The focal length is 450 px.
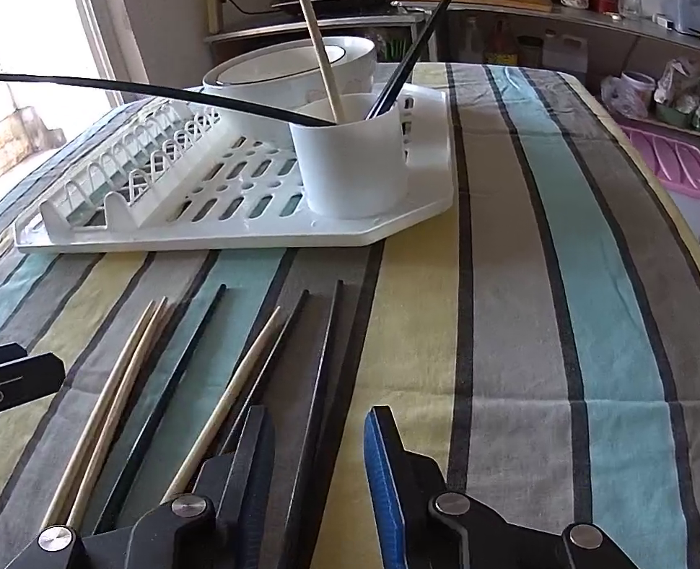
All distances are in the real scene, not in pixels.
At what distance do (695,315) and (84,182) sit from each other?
483mm

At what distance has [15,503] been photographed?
150mm

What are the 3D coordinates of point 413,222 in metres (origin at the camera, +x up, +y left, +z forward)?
(0.035, -0.037, 0.252)

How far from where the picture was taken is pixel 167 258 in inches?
11.15

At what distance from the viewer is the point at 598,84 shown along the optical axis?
128.7cm

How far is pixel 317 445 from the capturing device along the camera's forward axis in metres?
0.17

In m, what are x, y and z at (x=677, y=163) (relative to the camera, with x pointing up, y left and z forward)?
(0.385, -1.021, 1.062)

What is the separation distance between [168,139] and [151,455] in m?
0.38

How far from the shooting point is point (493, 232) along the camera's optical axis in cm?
26.4

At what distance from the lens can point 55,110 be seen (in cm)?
250.8

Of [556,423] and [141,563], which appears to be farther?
[556,423]

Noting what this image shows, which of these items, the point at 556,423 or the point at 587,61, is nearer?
the point at 556,423

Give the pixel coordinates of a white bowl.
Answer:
[290, 70]

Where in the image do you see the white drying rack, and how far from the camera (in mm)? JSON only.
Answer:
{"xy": [146, 229], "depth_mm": 299}

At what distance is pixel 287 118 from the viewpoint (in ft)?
0.79

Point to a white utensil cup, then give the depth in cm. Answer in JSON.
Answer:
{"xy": [355, 164], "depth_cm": 24.5}

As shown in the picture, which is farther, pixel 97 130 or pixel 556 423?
pixel 97 130

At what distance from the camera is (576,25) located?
46.16 inches

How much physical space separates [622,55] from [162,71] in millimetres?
1543

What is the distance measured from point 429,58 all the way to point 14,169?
336.3cm
